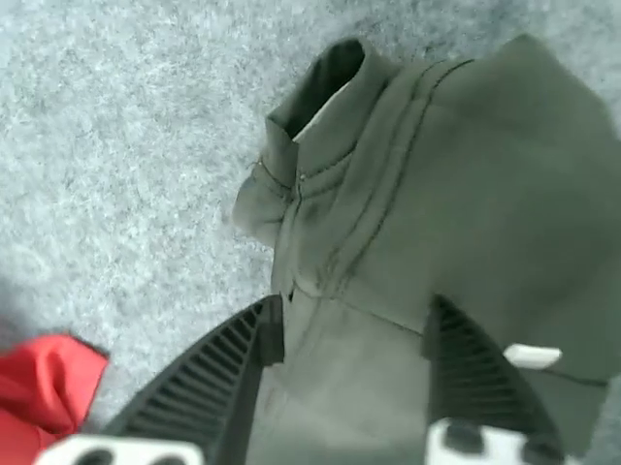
Comparing the point at (247,69) with the point at (52,425), the nearer to the camera is the point at (247,69).
Going straight from the point at (100,55) to the point at (466,372) covers 197 mm.
The point at (293,182) lies at roughly 181 mm from the camera.
From the point at (63,378) to the point at (52,425) it is 25 mm.
Measured from the camera, the farther of the point at (100,55) and the point at (233,357) is the point at (100,55).
Measured from the camera, the point at (466,372) is 94 mm away.
The range from the camera to the point at (63,378) is 222 mm.
The vector from the point at (247,69) to the point at (293,182) has a length of 55 mm.
